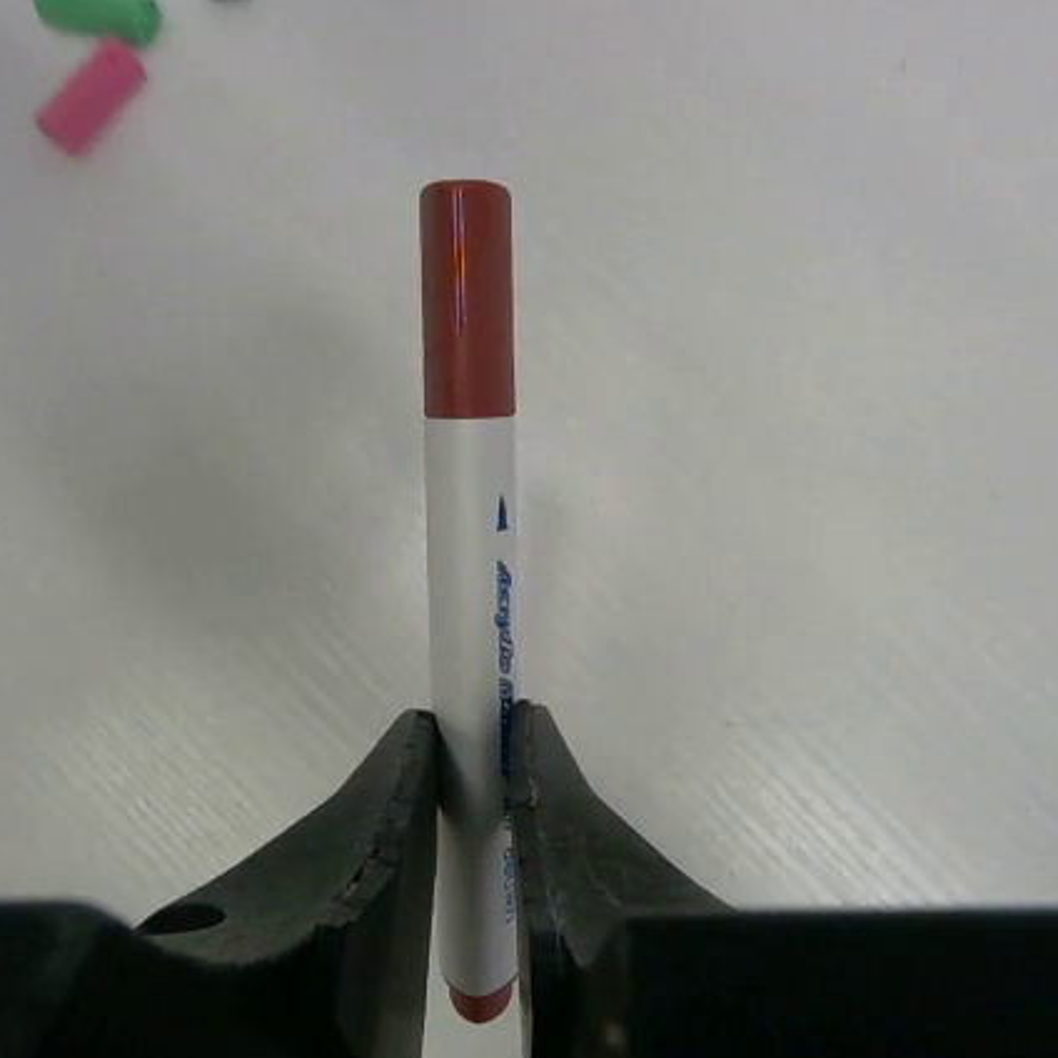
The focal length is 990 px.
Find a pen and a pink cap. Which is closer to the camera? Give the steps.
Pen: at (470, 585), depth ≈ 13.3 cm
Pink cap: at (91, 93), depth ≈ 24.4 cm
Compare the depths: 13.3 < 24.4
Closer: pen
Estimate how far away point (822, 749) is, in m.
0.22
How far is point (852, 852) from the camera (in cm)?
22.0
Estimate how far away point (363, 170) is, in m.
0.24
